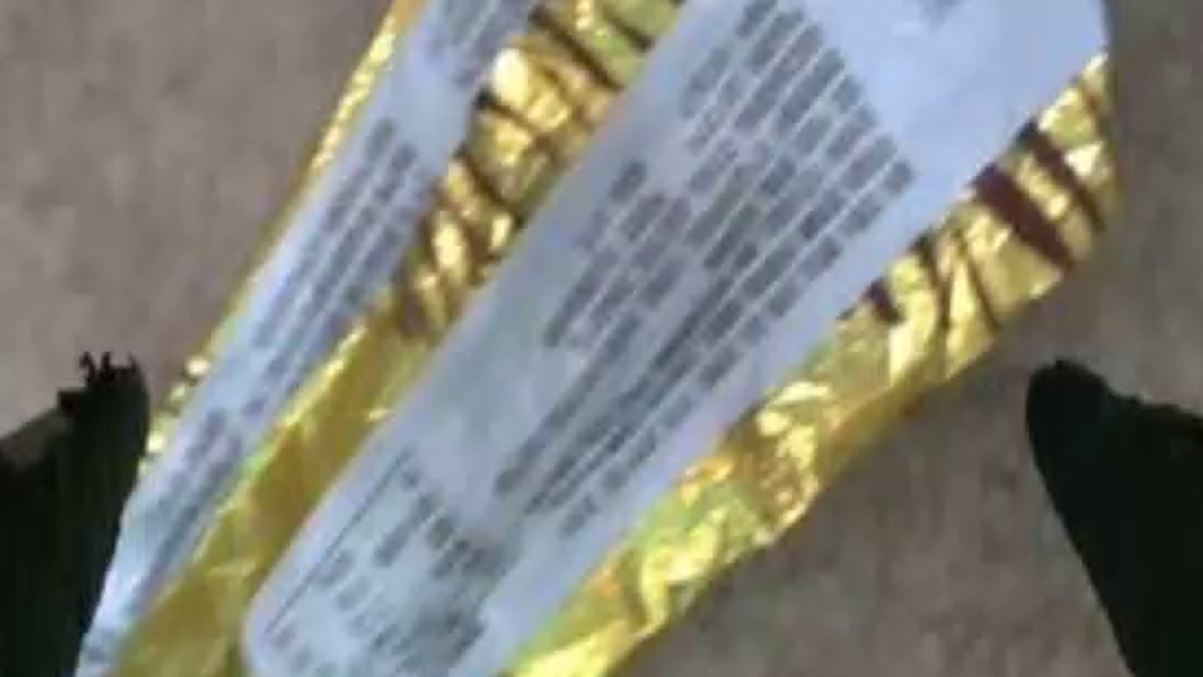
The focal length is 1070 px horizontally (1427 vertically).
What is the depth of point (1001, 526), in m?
0.144
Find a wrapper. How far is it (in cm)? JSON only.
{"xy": [328, 653], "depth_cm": 15.7}
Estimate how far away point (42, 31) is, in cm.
17.5
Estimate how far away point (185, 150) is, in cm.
17.2
